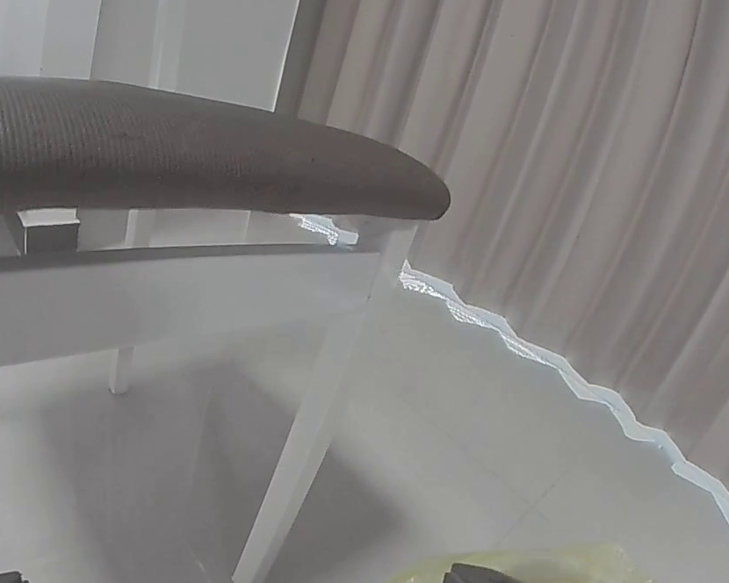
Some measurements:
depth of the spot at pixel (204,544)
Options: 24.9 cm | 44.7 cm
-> 44.7 cm
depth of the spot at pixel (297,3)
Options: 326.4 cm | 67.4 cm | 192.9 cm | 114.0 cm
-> 192.9 cm
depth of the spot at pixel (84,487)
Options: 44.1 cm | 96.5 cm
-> 44.1 cm
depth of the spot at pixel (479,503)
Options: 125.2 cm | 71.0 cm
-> 71.0 cm
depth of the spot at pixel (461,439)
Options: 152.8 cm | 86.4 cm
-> 86.4 cm
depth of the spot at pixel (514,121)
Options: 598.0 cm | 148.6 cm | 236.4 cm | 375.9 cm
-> 148.6 cm
